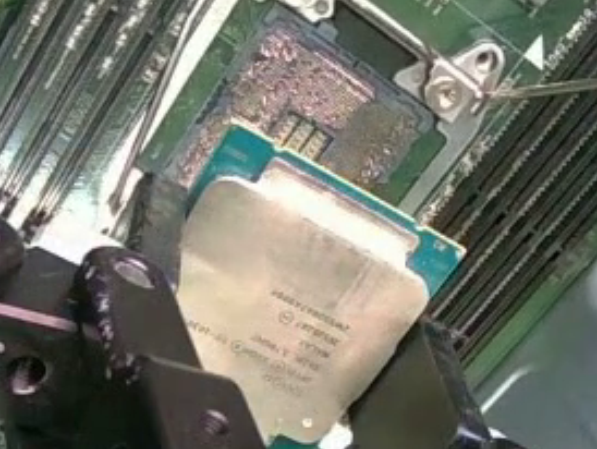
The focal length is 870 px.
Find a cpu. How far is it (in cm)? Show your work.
Location: (301, 304)
Endpoints: (181, 235), (390, 356)
Apparent size = √((390 - 181)² + (356 - 235)²) = 241 px
Real size ≈ 4.1 cm
Distance from the camera = focal length · real size / apparent size = 870 · 4.1 / 241 = 14.8 cm
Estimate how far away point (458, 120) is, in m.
0.227
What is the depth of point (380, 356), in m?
0.146
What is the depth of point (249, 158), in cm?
14.4
